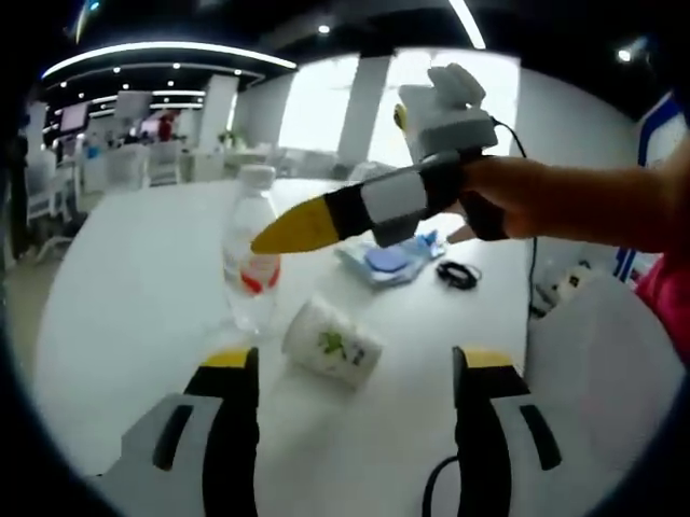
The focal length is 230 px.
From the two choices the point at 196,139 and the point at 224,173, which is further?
the point at 196,139

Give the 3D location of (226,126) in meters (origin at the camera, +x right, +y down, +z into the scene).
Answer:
(-3.040, -3.017, 4.229)

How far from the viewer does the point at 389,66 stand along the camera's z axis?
2.386 meters

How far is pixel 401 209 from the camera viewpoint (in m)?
0.118

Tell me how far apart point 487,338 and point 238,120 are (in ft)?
21.717

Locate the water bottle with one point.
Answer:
(249, 281)

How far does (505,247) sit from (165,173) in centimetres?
326.8

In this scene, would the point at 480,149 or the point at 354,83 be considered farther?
the point at 354,83

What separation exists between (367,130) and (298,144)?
61.84 inches

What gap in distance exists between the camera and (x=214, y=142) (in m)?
4.174

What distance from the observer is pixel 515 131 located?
5.599ft

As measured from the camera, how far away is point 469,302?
1.285 ft

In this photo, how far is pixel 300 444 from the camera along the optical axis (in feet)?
0.430

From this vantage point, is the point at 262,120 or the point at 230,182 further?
the point at 262,120

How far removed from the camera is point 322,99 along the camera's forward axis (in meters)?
3.237

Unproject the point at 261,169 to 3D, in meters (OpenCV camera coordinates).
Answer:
(-0.076, -0.068, 0.167)

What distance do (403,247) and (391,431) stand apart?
42.4 centimetres

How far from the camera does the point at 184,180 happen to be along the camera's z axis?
7.435 ft
